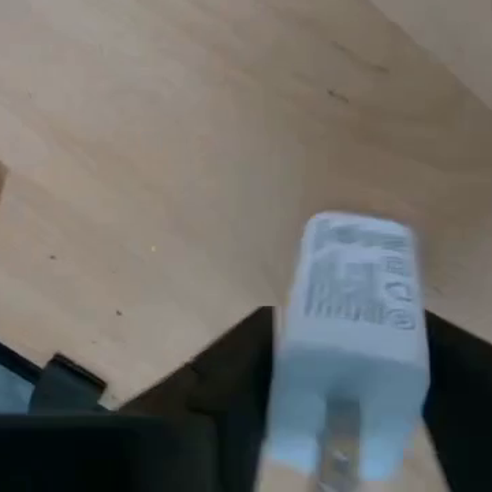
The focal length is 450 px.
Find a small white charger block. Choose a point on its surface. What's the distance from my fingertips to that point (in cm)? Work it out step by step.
Where the fingertips would meet: at (339, 324), depth ~ 10.9 cm
Small white charger block: at (350, 340), depth ~ 7.8 cm
Forward = object depth - fingertip depth = 7.8 - 10.9 = -3.1 cm
Right of the fingertips ~ -0.1 cm
Down from the fingertips ~ -0.2 cm
Distance = sqrt(forward**2 + right**2 + down**2) = sqrt((-3.1)**2 + (-0.1)**2 + (-0.2)**2) = 3.1 cm
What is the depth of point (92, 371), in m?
0.193
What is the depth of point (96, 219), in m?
0.140
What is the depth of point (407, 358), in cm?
7.7
